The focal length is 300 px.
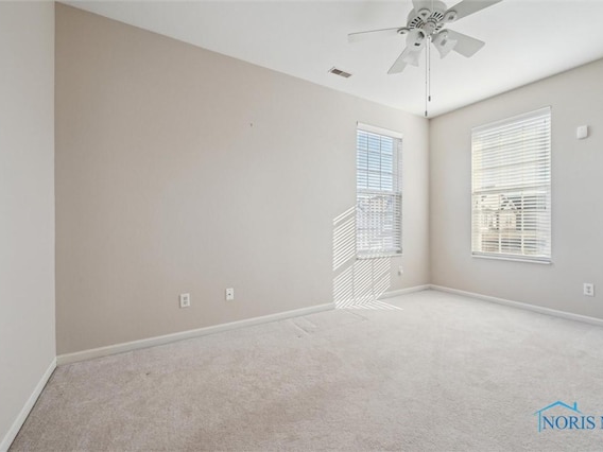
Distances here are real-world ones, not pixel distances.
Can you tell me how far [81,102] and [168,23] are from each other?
975 millimetres

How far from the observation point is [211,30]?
2.68 meters

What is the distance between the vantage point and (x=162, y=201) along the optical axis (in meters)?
2.75

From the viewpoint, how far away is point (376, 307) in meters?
3.90

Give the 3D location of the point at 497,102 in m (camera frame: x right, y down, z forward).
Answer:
(2.64, -1.67, 3.96)

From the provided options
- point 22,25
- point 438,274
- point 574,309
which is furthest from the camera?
point 438,274

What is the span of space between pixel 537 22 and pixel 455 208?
2503 millimetres

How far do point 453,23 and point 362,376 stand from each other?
2963 mm

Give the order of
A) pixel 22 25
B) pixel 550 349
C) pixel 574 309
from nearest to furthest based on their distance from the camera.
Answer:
pixel 22 25
pixel 550 349
pixel 574 309

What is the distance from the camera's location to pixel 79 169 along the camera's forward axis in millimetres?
2425

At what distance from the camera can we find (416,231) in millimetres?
4718

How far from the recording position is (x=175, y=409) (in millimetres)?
1797

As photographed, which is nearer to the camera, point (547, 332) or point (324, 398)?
point (324, 398)

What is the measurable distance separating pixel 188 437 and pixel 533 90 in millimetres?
4827

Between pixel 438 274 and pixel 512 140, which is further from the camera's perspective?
pixel 438 274

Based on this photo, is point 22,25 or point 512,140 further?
point 512,140

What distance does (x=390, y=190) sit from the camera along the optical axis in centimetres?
442

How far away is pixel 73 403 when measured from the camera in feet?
6.12

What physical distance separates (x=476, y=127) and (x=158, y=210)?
4.24 meters

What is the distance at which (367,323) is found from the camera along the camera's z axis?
10.8ft

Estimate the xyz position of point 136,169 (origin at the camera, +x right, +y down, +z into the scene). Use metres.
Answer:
(-1.42, -0.49, 2.64)

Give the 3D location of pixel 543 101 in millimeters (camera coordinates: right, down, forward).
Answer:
(2894, -1493, 3499)

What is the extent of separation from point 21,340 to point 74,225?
97 centimetres
